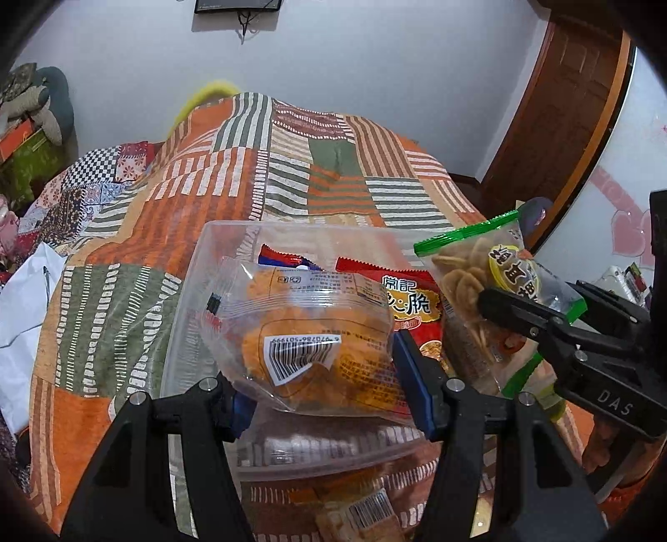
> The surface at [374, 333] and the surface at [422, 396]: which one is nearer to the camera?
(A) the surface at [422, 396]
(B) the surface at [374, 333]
(A)
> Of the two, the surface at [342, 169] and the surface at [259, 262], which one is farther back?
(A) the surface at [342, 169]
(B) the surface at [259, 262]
(A)
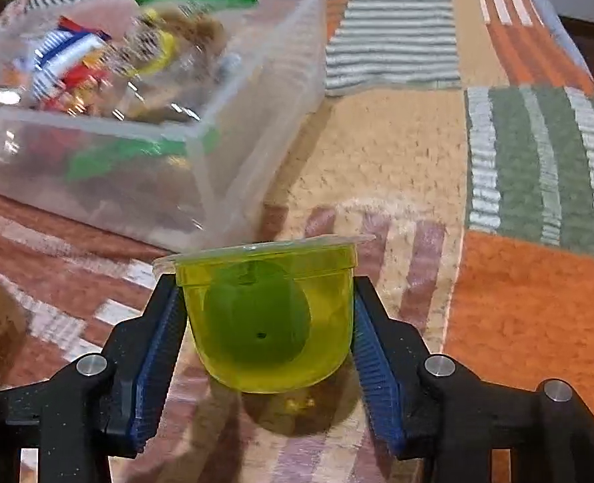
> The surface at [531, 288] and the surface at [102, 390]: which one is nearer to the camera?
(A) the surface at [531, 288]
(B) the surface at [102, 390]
(B)
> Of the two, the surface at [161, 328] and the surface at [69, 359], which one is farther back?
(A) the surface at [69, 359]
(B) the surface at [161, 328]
(A)
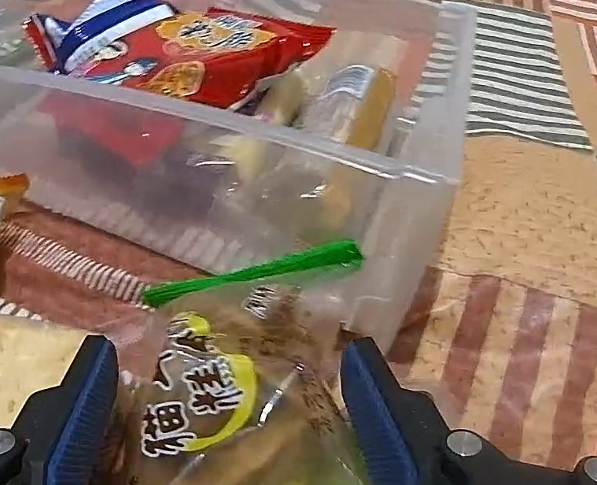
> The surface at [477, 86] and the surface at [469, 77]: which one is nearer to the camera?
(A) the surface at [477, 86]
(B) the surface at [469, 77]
(B)
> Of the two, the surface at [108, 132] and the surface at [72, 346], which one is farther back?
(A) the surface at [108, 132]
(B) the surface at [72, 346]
(A)
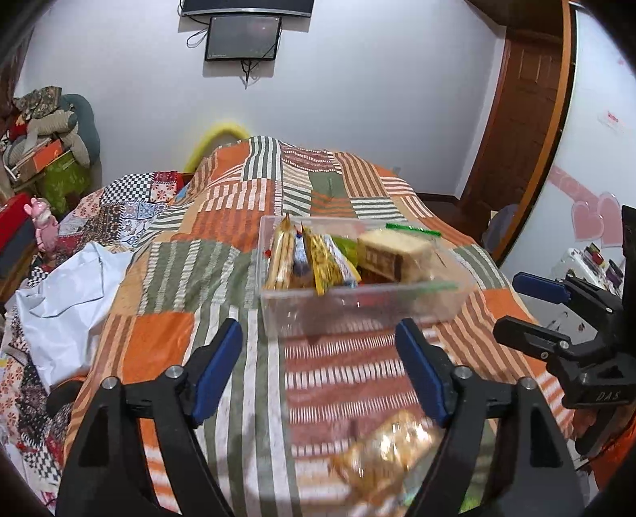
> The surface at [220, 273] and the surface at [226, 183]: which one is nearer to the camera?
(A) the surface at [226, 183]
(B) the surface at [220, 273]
(B)
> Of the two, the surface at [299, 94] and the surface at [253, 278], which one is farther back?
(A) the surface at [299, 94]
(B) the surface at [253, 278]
(A)
